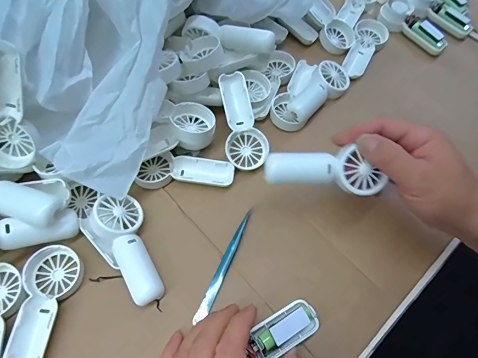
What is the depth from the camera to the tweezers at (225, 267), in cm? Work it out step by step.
Opposite edges: (251, 210), (197, 323)
Physical span across the line of sight ≈ 12.2 cm
Apparent span = √((251 - 197)² + (323 - 210)²) = 125 px
Focal length ≈ 340 px
Depth = focal length · physical span / apparent span = 340 · 12.2 / 125 = 33.2 cm
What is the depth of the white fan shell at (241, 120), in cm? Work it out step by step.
Opposite edges: (232, 73), (251, 170)
Physical span across the line of sight ≈ 11.3 cm
Apparent span = √((251 - 232)² + (170 - 73)²) = 99 px
Depth = focal length · physical span / apparent span = 340 · 11.3 / 99 = 38.8 cm
